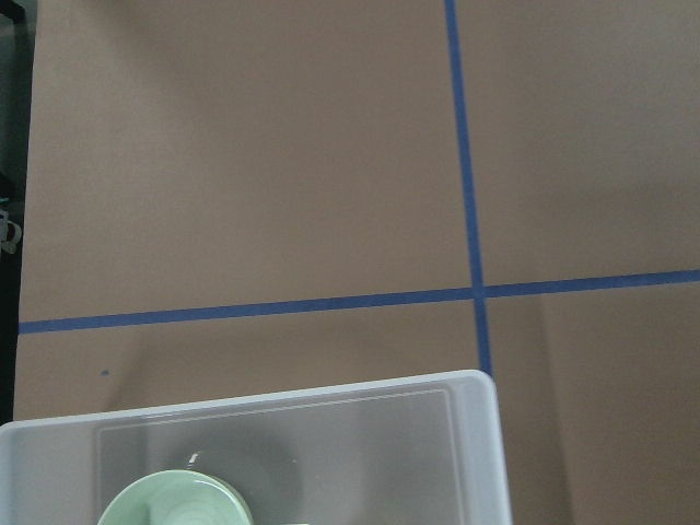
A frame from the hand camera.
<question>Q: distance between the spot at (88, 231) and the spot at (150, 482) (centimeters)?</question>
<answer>I'd say 22.2 cm.</answer>
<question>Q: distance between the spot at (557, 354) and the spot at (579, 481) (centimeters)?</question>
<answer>I'd say 9.9 cm.</answer>
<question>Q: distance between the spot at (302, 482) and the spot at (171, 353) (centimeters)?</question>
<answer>I'd say 15.2 cm.</answer>
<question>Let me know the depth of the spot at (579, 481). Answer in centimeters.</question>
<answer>Approximately 39.7 cm.</answer>
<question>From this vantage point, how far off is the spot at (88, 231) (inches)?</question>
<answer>Around 17.8 in.</answer>
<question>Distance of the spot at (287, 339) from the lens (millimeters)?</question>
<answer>I'd estimate 428 mm.</answer>
